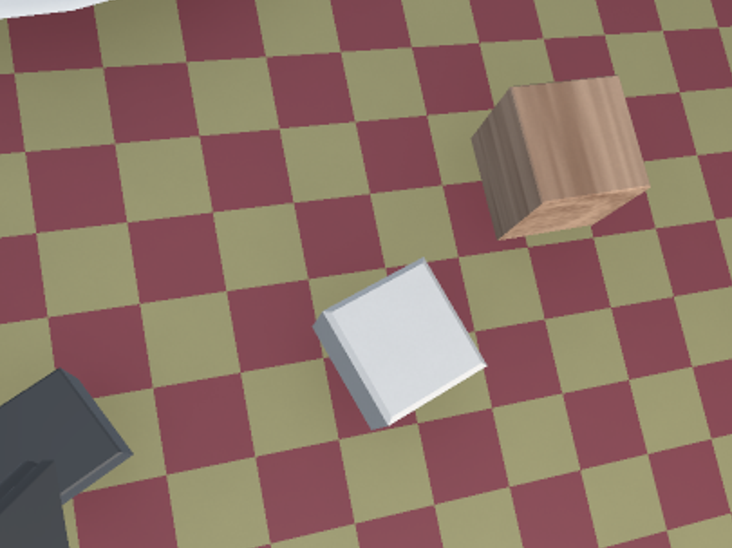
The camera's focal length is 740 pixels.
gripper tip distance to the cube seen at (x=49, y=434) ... 8.5 cm
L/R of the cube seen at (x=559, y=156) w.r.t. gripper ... right
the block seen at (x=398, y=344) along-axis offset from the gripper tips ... 6.7 cm
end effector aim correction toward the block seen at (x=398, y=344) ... 0.5 cm left, 0.2 cm up
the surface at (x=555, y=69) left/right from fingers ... 4.0 cm right
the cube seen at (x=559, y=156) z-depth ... 17.7 cm
